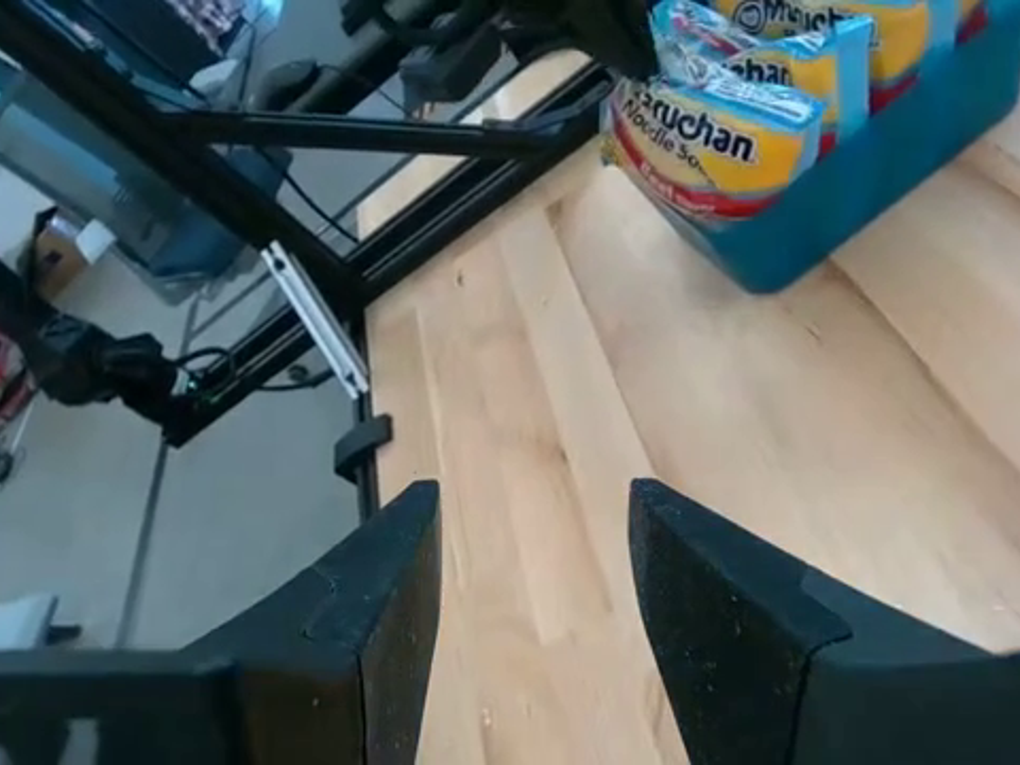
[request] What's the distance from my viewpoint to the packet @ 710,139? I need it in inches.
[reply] 12.7
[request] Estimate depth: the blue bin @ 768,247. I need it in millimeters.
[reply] 357
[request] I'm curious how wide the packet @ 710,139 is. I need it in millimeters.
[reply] 69
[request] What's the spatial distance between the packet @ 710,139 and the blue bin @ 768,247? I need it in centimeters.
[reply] 6.9
